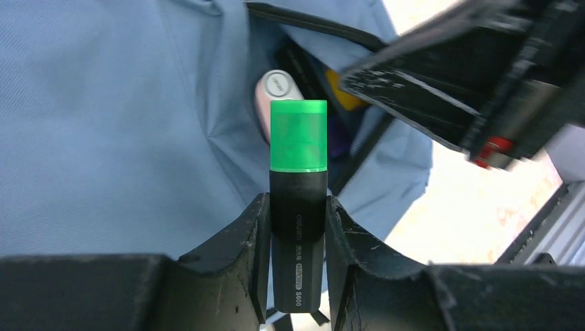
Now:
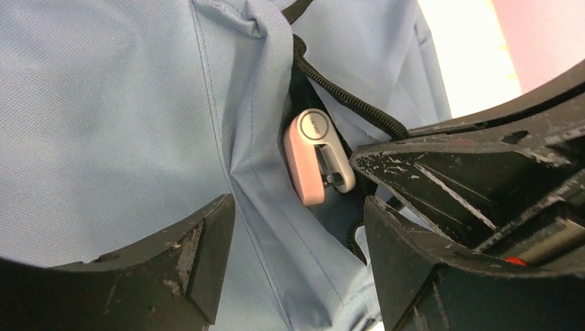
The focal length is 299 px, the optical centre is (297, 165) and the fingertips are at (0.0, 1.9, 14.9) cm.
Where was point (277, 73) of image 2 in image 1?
[237, 44]
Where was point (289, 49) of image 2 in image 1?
[244, 22]
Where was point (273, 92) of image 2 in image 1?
[236, 61]
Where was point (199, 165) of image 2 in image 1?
[178, 132]
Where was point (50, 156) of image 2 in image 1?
[47, 136]
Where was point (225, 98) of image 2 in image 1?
[195, 71]
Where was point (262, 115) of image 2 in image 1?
[229, 82]
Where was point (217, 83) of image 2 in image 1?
[186, 58]
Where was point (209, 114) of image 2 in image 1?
[182, 87]
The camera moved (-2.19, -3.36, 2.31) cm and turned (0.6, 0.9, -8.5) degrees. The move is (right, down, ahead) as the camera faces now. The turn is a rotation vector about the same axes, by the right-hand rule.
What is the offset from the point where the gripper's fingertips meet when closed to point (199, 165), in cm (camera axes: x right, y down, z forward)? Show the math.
Same point in image 1: (178, 132)
Lens distortion: small
Without the rotation = (178, 132) rotated by (-0.6, -0.9, 8.5) degrees = (179, 117)
Parallax in y = 117 - 165 = -48 px
Pixels from centre = 117 - 165 = -48 px
Depth = (focal length × move down - pixels from centre × move ahead) / parallax = (299 × (-3.36) - (-48) × 2.31) / (-48) = (-1004.64 - (-110.88)) / (-48) = -893.76 / (-48) = 18.6 cm
Right of the camera = (x - centre x) × depth / focal length = (199 - 297) × 18.6 / 299 = -6.1 cm
Down from the camera = (y - centre y) × depth / focal length = (165 - 165) × 18.6 / 299 = 0.0 cm
Offset = (right, down, depth) - fingertips = (-6.1, 0.0, 18.6) - (0.0, 1.9, 14.9) = (-6.1, -1.9, 3.7) cm
Between the fingers? no
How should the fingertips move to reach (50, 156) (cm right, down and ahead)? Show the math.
Same point in image 1: (47, 136)
Lens distortion: small
Without the rotation = (47, 136) rotated by (-0.6, -0.9, 8.5) degrees = (46, 101)
Parallax in y = 101 - 156 = -55 px
Pixels from centre = 101 - 165 = -64 px
Depth = (focal length × move down - pixels from centre × move ahead) / parallax = (299 × (-3.36) - (-64) × 2.31) / (-55) = (-1004.64 - (-147.84)) / (-55) = -856.8 / (-55) = 15.6 cm
Right of the camera ≈ -13.1 cm
Down from the camera ≈ -0.5 cm
Offset = (right, down, depth) - fingertips = (-13.1, -0.5, 15.6) - (0.0, 1.9, 14.9) = (-13.1, -2.4, 0.7) cm
Between the fingers? no
